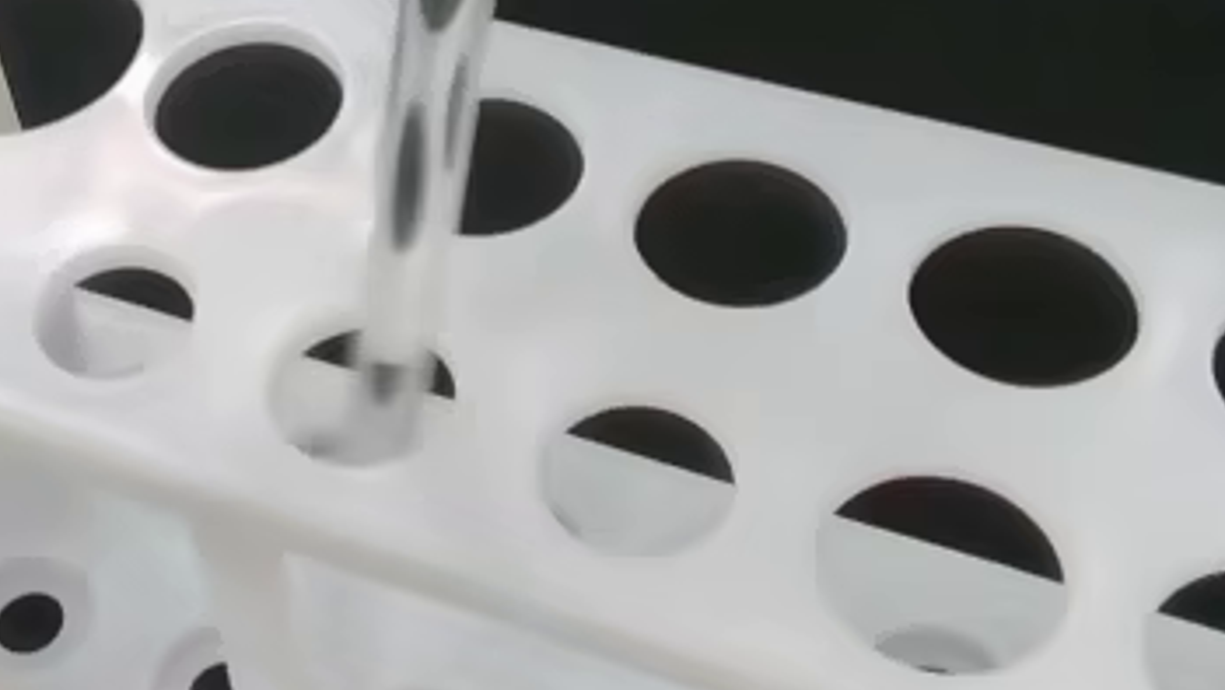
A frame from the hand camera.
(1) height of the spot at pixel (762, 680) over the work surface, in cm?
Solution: 9.2
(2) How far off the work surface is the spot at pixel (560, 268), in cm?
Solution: 9.3
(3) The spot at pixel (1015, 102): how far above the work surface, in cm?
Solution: 0.0
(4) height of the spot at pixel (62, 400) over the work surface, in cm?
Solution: 9.1
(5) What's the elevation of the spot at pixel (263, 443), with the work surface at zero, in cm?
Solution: 9.3
